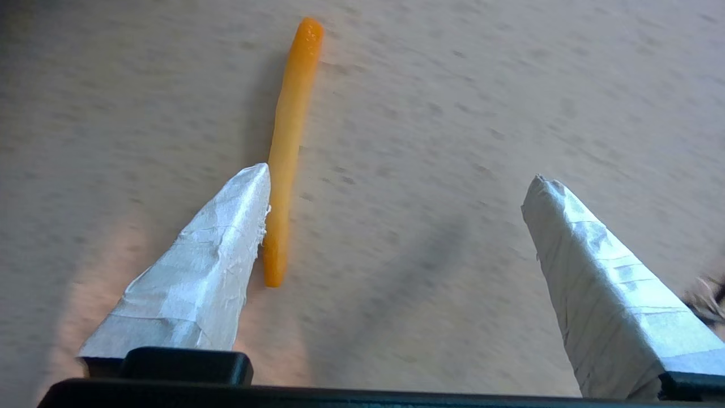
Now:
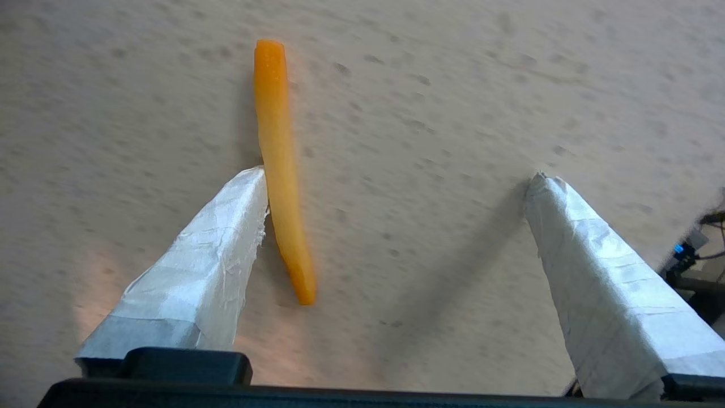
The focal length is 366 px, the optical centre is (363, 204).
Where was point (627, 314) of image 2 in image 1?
[625, 313]
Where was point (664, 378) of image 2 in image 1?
on the gripper
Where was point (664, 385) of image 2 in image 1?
on the gripper
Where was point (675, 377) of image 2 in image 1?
on the gripper
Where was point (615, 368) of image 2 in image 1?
on the gripper
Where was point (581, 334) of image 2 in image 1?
on the gripper
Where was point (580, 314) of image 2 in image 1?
on the gripper
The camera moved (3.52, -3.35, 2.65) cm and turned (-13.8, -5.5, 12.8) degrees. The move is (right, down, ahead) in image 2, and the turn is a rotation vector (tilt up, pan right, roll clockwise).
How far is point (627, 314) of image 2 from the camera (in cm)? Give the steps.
Same point in image 1: (625, 313)
Lens distortion: small
Without the rotation = (625, 313) rotated by (13.8, 5.5, -12.8) degrees = (684, 160)
Shift in y = 160 - 314 = -154 px
Pixels from centre = 160 - 204 = -44 px
Depth = (focal length × move down - pixels from centre × move ahead) / shift = (366 × (-3.35) - (-44) × 2.65) / (-154) = (-1226.1 - (-116.6)) / (-154) = -1109.5 / (-154) = 7.2 cm
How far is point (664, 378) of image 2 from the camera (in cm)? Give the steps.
Same point in image 1: it moves with the camera, so can't triangulate
Estimated depth ≈ 6.4 cm
